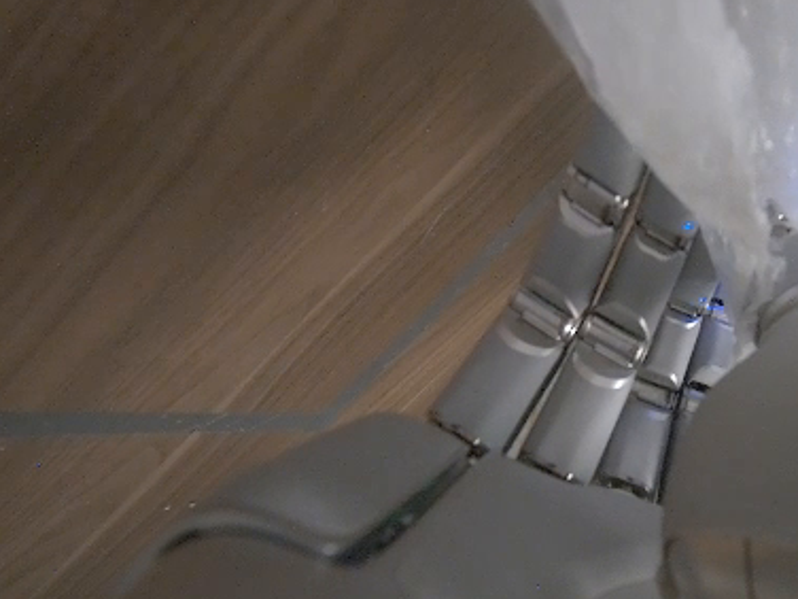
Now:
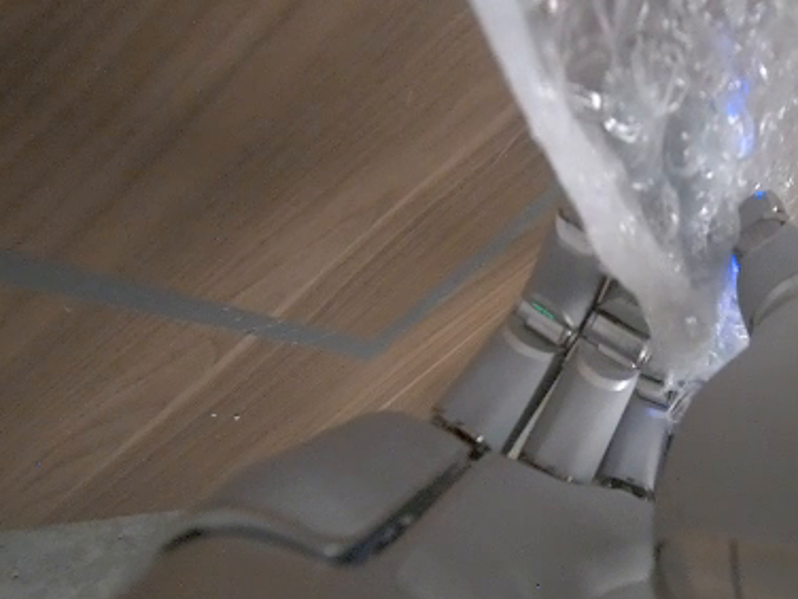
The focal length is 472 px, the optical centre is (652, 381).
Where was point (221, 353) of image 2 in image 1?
[167, 454]
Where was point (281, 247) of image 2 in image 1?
[214, 353]
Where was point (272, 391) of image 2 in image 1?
[225, 476]
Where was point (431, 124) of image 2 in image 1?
[351, 222]
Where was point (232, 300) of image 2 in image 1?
[170, 407]
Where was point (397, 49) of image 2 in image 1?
[306, 168]
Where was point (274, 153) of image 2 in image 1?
[194, 277]
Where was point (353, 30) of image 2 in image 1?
[258, 161]
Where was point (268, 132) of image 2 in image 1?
[185, 261]
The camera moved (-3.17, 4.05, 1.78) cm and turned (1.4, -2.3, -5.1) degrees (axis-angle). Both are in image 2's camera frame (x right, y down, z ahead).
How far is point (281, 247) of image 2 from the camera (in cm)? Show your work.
Match in image 1: (214, 353)
Lens distortion: small, but non-square pixels can throw off triangulation
Estimated depth ≈ 27.5 cm
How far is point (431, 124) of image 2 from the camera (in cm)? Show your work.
Match in image 1: (351, 222)
Lens distortion: small, but non-square pixels can throw off triangulation
Estimated depth ≈ 27.0 cm
